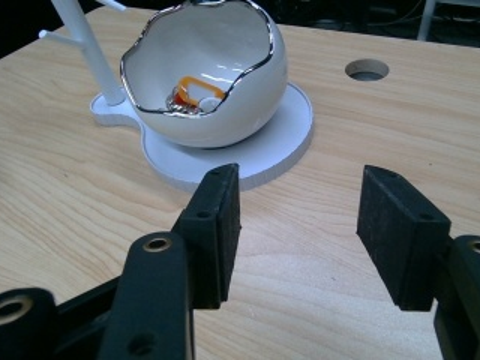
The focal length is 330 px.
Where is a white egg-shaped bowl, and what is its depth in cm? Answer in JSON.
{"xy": [209, 47], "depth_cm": 30.8}
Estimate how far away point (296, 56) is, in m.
0.416
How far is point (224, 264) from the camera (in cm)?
7.8
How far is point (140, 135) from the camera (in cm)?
34.2
